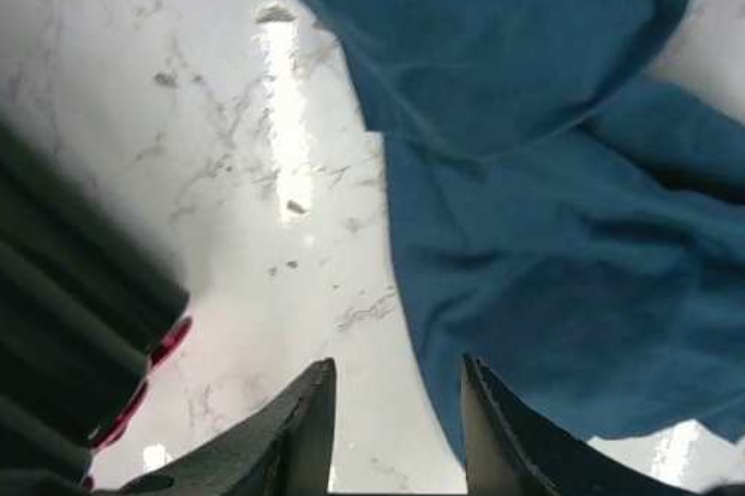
Only counting the approach direction, the teal fabric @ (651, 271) is forward of the fingertip plane by 4.3 inches.
The teal fabric is positioned to the gripper's right.
